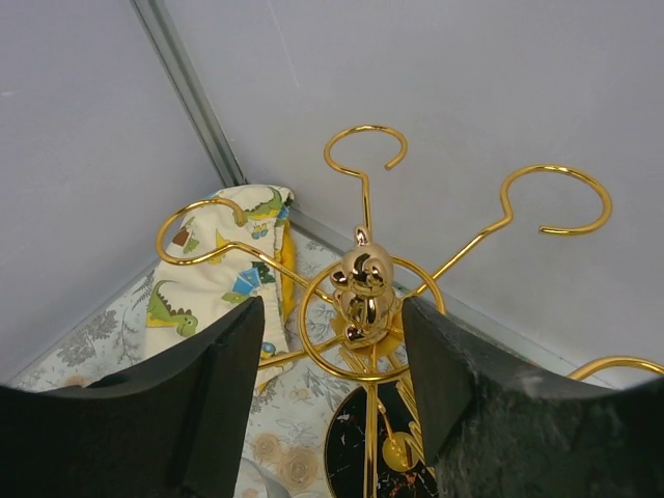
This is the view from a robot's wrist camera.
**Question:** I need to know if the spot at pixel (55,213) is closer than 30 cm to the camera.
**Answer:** No

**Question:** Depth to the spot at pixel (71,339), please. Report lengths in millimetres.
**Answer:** Around 564 mm

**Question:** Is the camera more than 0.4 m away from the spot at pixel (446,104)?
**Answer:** No

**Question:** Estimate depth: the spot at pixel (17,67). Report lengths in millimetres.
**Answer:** Around 439 mm

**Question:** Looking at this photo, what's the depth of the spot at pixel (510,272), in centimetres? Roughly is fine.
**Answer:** Around 41 cm

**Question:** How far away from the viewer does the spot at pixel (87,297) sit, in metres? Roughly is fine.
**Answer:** Around 0.62 m

